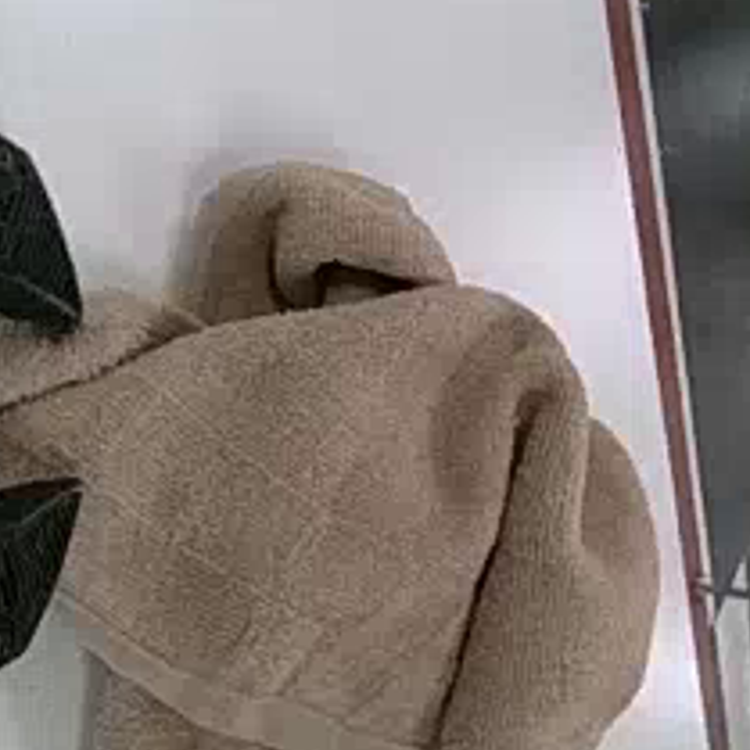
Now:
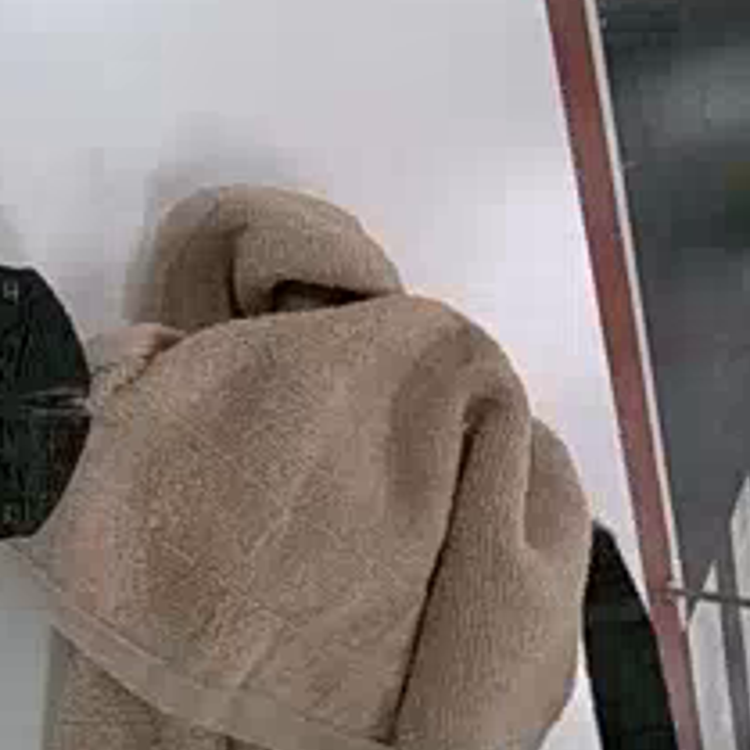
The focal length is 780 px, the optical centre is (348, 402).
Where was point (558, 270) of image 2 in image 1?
[608, 262]
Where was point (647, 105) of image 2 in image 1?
[687, 89]
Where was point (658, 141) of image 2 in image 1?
[698, 127]
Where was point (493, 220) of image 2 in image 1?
[545, 209]
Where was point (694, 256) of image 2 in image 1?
[731, 247]
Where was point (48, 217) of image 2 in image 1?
[94, 202]
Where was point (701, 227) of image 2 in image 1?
[739, 217]
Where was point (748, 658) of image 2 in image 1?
out of view
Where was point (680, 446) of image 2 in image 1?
[712, 440]
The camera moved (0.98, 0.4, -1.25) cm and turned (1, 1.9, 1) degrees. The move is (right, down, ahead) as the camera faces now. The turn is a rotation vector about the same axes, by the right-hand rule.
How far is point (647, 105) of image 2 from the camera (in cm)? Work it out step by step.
In image 1: (687, 89)
Lens distortion: small
Without the rotation = (687, 89) rotated by (-1, -1.9, -1) degrees = (649, 103)
Shift in x = 649 − 647 = 2 px, too small to triangulate
Depth by eye ≈ 322.6 cm
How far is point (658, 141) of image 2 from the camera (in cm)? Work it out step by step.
In image 1: (698, 127)
Lens distortion: small
Without the rotation = (698, 127) rotated by (-1, -1.9, -1) degrees = (661, 140)
Shift in x = 661 − 658 = 3 px, too small to triangulate
Depth by eye ≈ 334.1 cm
